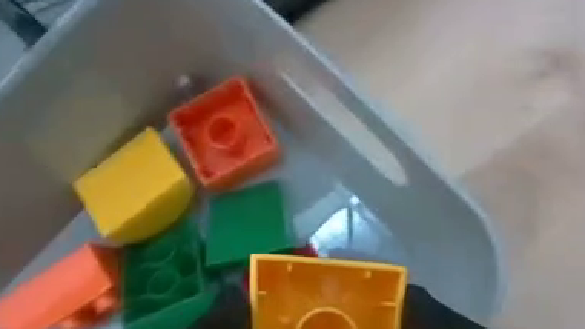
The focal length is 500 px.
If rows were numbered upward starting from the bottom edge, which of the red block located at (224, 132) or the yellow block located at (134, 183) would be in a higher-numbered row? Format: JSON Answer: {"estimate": "the red block"}
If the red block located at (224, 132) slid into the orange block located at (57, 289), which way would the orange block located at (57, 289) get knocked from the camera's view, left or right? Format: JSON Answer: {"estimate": "left"}
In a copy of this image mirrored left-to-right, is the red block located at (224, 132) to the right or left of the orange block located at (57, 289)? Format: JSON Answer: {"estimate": "left"}
